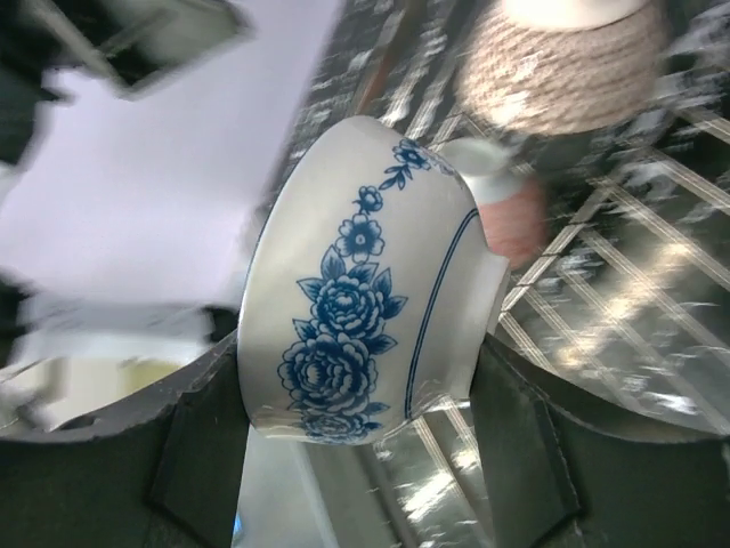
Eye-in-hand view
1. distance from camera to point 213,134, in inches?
28.6 inches
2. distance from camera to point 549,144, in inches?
14.2 inches
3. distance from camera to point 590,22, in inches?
8.7 inches
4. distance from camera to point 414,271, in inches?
4.4 inches
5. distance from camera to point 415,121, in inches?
19.5 inches
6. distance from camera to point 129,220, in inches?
30.6 inches
